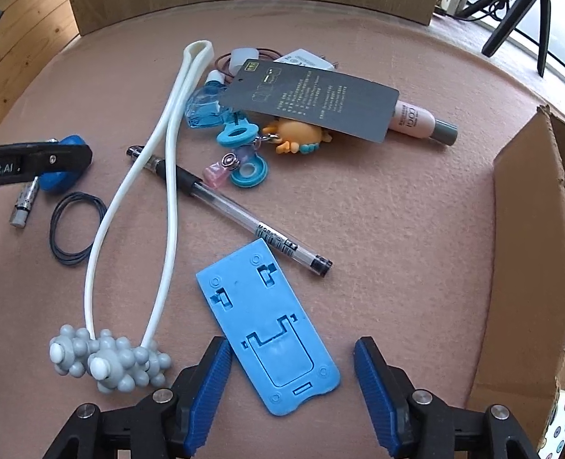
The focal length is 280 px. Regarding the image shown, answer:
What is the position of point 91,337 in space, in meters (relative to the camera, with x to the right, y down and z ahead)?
(-0.098, 0.050, 0.108)

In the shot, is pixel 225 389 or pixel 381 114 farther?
pixel 381 114

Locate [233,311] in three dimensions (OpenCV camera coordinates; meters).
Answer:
(-0.022, 0.035, 0.115)

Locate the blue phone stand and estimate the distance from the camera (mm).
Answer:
(268,333), 112 mm

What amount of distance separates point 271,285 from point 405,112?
5.00 inches

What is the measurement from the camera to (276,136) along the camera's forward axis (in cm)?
14.5

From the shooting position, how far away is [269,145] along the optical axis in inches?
6.25

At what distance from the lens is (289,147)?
14.4cm

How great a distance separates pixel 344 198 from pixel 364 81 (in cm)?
8.0

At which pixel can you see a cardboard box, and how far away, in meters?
[528,248], 0.093 meters

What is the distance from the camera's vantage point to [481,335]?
112mm

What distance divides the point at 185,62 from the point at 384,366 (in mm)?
235

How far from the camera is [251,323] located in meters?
0.11

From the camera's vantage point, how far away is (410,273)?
12.7 centimetres

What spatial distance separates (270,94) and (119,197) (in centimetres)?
10.3

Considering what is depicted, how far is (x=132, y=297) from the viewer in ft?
0.42

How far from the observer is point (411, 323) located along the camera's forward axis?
0.12 meters

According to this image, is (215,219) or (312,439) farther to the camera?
(215,219)
